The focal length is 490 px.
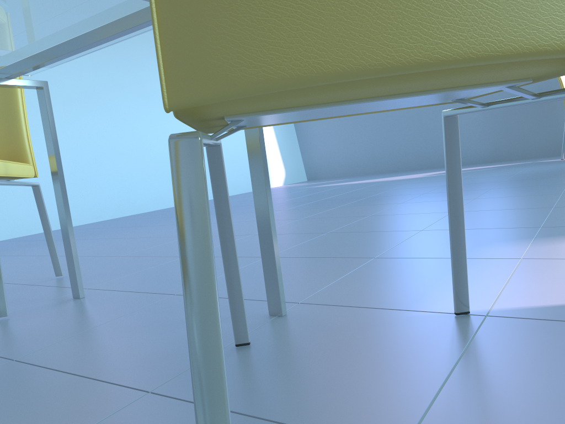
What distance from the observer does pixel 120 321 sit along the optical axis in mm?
1013

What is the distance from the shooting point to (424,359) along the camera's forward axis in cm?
65

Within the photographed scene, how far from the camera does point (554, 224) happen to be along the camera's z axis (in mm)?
1427

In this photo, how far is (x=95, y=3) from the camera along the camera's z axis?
0.80 m

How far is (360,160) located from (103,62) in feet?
9.81

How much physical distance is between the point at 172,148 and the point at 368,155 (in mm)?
5403

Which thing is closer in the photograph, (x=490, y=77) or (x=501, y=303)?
(x=490, y=77)

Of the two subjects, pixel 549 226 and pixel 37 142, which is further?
pixel 37 142

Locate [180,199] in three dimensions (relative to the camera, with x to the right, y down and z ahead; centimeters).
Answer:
(-7, -1, 35)

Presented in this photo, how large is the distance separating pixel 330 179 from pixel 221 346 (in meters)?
5.50

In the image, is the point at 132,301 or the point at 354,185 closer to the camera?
the point at 132,301

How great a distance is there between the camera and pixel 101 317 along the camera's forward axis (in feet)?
3.47

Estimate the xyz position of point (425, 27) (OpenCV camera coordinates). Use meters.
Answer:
(0.10, -0.12, 0.33)

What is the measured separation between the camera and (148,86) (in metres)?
4.25

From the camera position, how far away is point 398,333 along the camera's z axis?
0.75 meters

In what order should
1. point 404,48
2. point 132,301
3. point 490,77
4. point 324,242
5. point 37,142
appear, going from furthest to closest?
1. point 37,142
2. point 324,242
3. point 132,301
4. point 490,77
5. point 404,48

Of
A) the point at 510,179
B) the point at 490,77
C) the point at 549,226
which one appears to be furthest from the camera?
the point at 510,179

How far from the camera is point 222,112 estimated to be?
0.41 meters

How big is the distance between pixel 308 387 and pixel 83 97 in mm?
3651

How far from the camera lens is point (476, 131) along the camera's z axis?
194 inches

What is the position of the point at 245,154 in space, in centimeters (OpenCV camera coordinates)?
(-39, -61, 520)

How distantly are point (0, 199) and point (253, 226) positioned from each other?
6.49ft

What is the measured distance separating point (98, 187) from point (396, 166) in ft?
10.4
